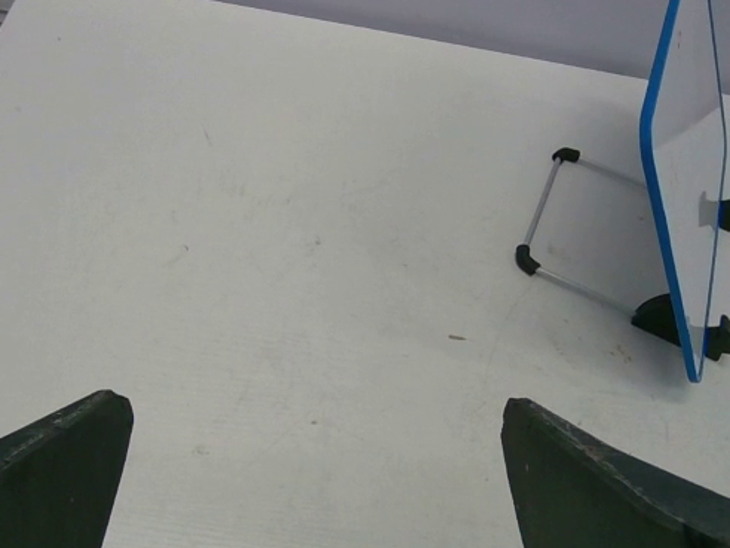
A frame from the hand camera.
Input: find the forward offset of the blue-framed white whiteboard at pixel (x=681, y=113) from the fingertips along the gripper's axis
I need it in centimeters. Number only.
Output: 27.9
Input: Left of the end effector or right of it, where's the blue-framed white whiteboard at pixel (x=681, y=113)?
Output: right
